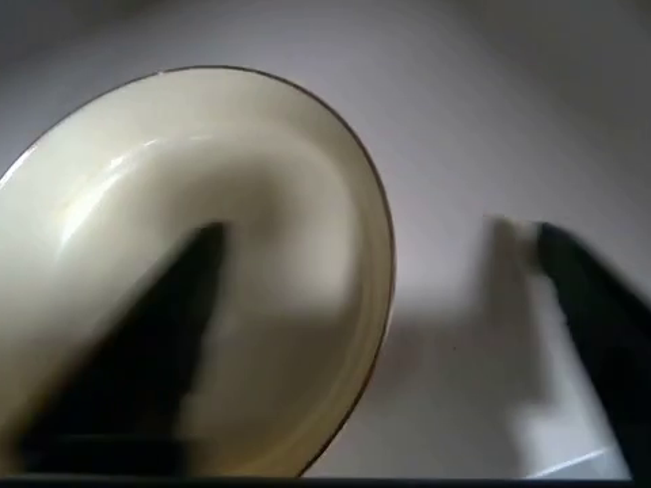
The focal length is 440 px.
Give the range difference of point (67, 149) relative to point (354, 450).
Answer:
1.7 inches more distance.
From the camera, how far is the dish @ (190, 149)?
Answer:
7.1 inches from the camera.
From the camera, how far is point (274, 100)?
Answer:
Somewhere near 6.4 inches.
